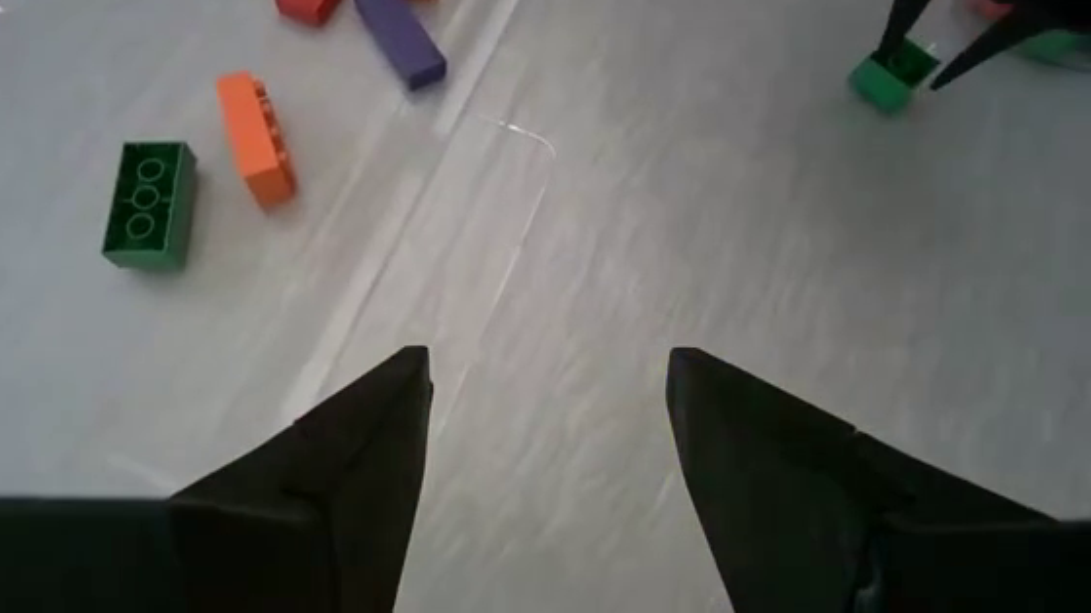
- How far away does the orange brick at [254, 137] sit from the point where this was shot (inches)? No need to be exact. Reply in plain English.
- The distance between the lens and the orange brick at [254, 137] is 13 in.
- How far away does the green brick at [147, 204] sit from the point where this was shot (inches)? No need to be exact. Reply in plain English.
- The distance between the lens and the green brick at [147, 204] is 13 in.
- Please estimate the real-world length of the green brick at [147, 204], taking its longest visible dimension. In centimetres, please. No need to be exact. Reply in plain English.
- Measured end to end, the green brick at [147, 204] is approximately 7 cm.
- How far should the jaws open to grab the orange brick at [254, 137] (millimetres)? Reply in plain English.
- A gripper closing on the orange brick at [254, 137] needs an opening of about 26 mm.
